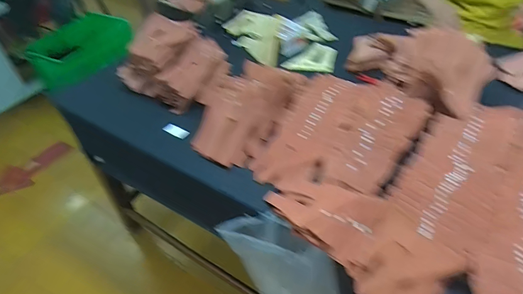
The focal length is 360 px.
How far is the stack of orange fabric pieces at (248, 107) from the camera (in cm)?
101.6
